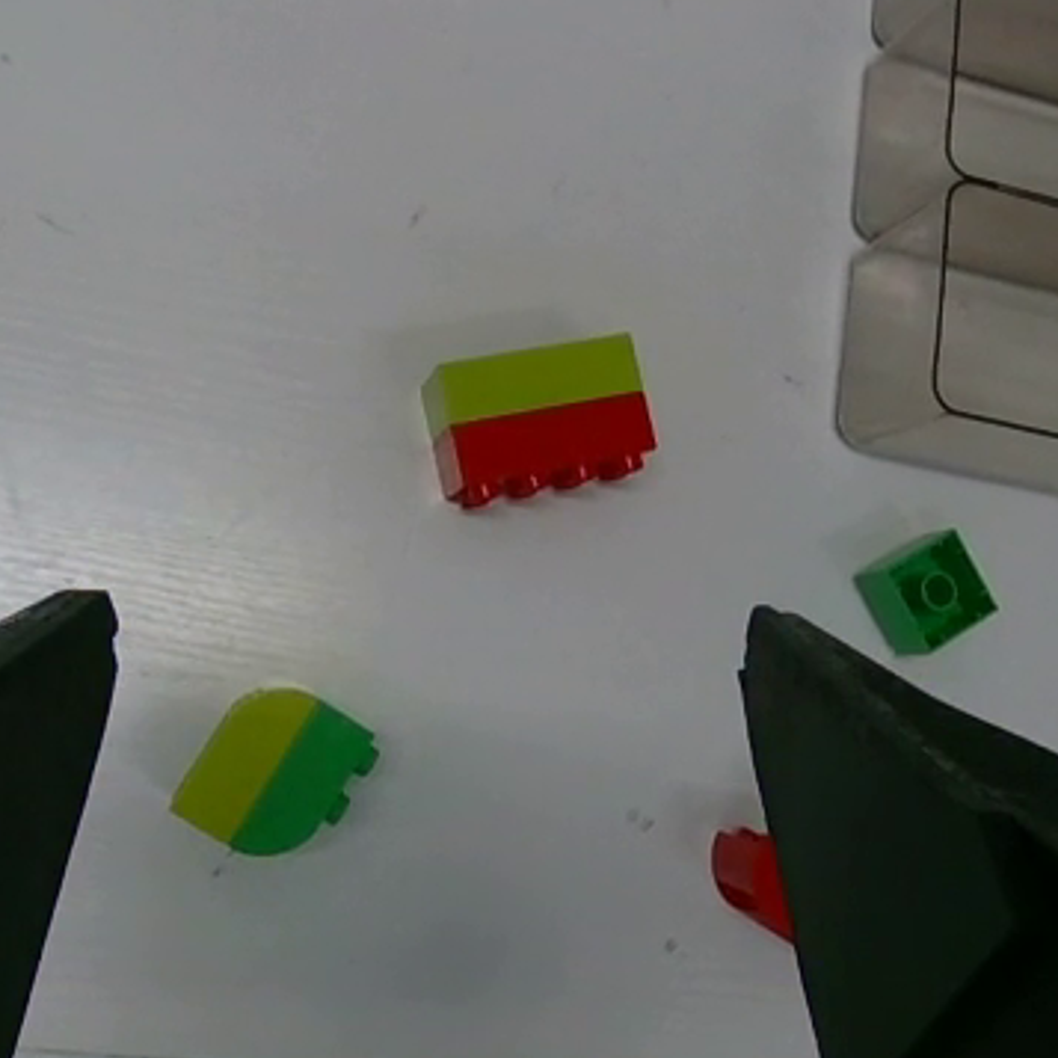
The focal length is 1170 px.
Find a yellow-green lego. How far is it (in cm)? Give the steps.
Location: (280, 760)
Endpoints: (232, 846), (322, 703)
Span in the image = sqrt((322 - 232)^2 + (846 - 703)^2) = 169 px
Physical span: about 4.6 cm
Depth = focal length * physical span / span in the image = 1170 * 4.6 / 169 = 31.8 cm
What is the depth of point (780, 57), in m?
0.428
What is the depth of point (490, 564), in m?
0.378
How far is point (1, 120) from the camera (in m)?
0.366
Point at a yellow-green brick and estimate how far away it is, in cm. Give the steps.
Location: (558, 374)
Endpoints: (426, 403), (634, 356)
Span in the image = sqrt((634 - 426)^2 + (403 - 356)^2) = 213 px
Physical span: about 6.7 cm
Depth = focal length * physical span / span in the image = 1170 * 6.7 / 213 = 36.8 cm
